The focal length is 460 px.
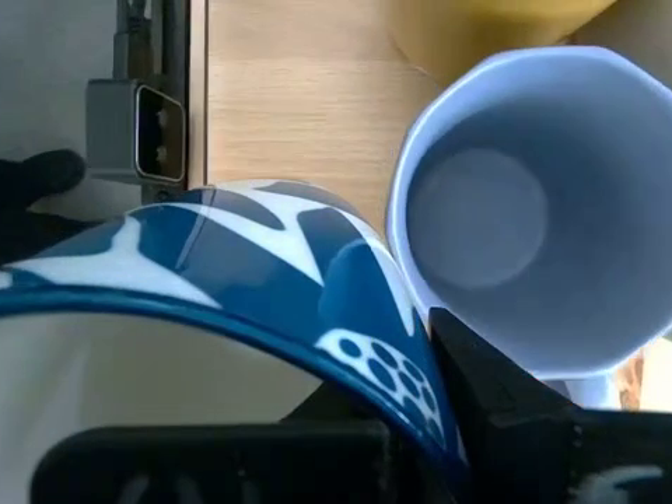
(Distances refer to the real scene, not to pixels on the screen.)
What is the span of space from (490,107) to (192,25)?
0.181 metres

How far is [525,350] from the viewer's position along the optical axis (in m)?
0.131

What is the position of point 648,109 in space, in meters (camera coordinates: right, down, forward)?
(0.083, -0.038, 0.114)

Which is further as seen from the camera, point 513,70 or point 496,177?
point 496,177

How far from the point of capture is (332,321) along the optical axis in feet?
0.220

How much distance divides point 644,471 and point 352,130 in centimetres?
19.5

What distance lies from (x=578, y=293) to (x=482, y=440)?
0.363 feet

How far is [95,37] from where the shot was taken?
0.791 ft

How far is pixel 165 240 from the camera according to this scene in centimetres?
7.3

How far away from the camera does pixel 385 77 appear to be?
0.211 metres

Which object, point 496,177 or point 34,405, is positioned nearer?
point 34,405

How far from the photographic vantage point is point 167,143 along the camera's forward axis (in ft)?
0.778

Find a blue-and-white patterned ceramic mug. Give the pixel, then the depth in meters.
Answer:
[214, 266], 0.067 meters

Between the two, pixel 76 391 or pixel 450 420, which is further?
pixel 76 391

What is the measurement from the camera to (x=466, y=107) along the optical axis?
0.137 metres

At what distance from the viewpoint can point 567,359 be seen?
0.122 m

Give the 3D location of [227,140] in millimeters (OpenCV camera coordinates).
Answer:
(-51, -53, 219)

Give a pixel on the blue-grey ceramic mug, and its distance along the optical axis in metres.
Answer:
[556,210], 0.186 metres

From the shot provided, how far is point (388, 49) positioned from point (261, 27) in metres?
0.060
